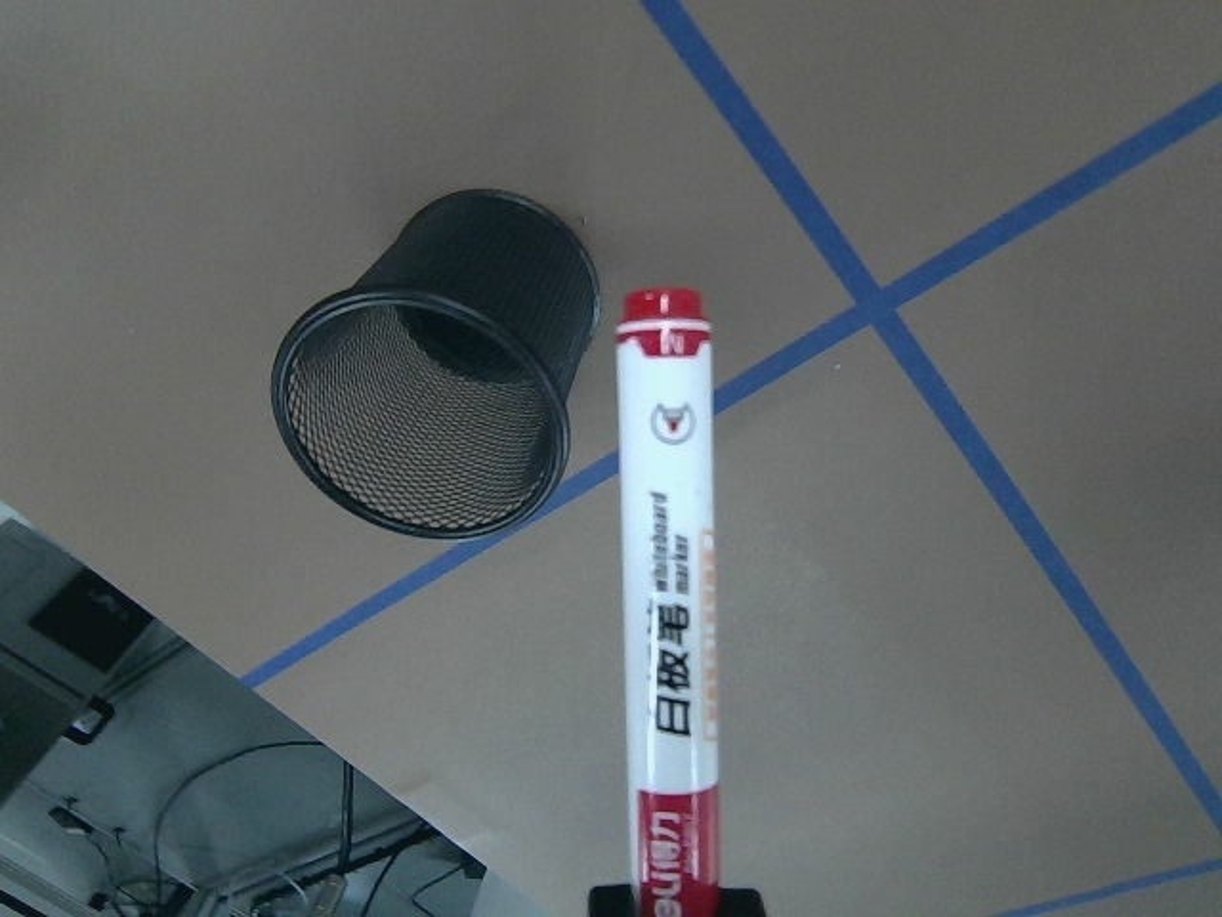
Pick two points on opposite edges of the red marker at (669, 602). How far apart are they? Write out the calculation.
Physical span ≈ 1.3 cm
Opposite edges: (625, 603), (715, 602)
Span in the image = sqrt((715 - 625)^2 + (603 - 602)^2) = 90 px
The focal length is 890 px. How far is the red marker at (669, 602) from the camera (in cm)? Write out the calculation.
Depth = focal length * physical span / span in the image = 890 * 1.3 / 90 = 12.9 cm
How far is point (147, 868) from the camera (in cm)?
215.9
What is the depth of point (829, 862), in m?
0.54
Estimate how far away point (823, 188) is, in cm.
31.0
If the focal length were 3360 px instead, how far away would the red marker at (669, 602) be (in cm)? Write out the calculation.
Depth = focal length * physical span / span in the image = 3360 * 1.3 / 90 = 48.5 cm
